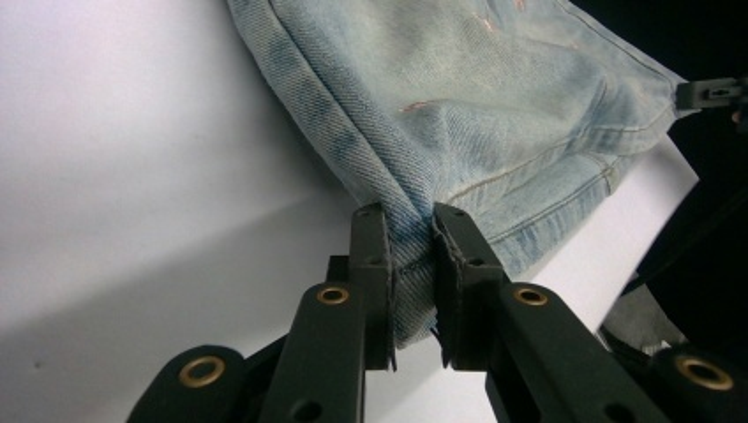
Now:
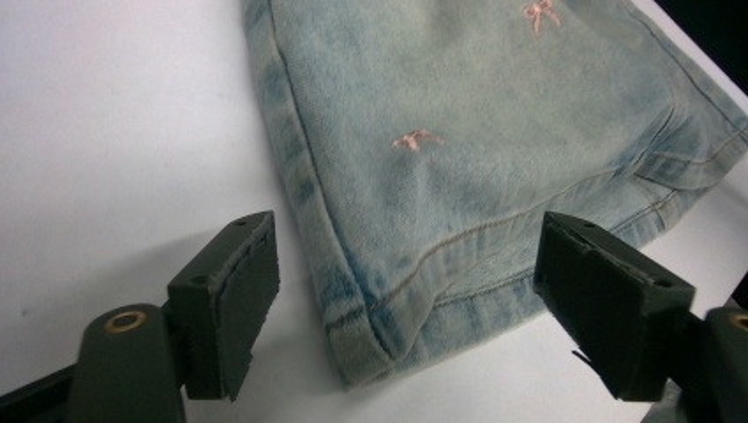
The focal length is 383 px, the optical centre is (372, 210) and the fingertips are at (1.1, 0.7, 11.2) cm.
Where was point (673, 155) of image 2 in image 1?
[609, 127]
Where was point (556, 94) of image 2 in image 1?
[512, 84]
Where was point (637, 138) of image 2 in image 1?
[585, 111]
